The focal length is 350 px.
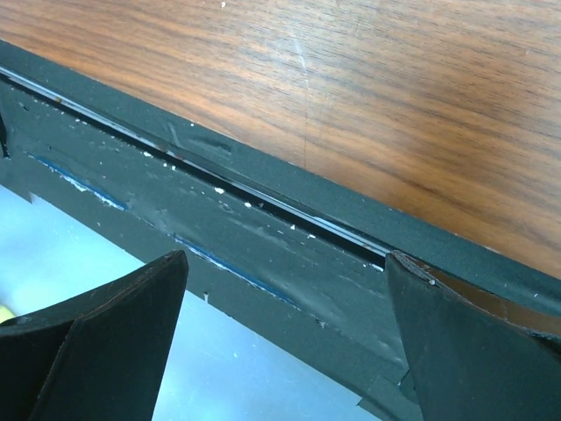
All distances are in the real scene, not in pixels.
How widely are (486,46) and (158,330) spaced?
162 mm

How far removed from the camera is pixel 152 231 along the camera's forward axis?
0.932ft

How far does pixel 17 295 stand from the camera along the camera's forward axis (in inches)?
21.24

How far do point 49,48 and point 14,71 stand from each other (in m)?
0.070

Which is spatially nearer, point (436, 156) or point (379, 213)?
point (436, 156)

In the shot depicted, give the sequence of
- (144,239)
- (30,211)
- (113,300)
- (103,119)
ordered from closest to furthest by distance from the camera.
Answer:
(113,300)
(103,119)
(144,239)
(30,211)

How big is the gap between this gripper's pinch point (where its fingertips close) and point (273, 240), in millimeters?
80

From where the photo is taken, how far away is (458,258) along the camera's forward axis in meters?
0.179

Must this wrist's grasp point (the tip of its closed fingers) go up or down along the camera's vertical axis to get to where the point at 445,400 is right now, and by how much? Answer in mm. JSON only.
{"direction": "down", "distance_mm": 33}

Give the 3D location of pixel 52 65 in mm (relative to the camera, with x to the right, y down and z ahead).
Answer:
(-184, -117, 266)

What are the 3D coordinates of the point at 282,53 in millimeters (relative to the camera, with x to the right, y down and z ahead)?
(-2, -82, 173)

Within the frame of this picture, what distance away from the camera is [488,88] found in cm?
13.9

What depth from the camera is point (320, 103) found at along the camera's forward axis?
0.176m

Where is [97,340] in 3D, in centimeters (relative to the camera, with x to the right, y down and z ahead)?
(-4.5, 3.0, 8.1)

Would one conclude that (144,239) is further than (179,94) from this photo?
Yes

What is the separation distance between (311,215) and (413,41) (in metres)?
0.107

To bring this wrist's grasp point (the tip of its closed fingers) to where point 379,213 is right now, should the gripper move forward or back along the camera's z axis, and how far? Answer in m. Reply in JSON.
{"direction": "forward", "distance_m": 0.039}

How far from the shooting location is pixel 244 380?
0.319 m

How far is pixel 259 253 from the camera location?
23.9cm

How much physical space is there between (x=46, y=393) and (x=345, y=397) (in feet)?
0.789

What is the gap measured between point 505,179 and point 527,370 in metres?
0.113

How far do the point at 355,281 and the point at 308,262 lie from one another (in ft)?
0.104

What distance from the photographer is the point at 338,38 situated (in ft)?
0.517

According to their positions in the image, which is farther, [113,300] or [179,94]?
[179,94]

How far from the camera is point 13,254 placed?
47.0 cm

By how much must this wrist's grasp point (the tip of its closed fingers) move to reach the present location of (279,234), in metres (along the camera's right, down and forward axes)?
(-0.004, -0.006, 0.075)

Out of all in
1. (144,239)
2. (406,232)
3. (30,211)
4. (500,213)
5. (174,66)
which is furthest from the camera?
(30,211)
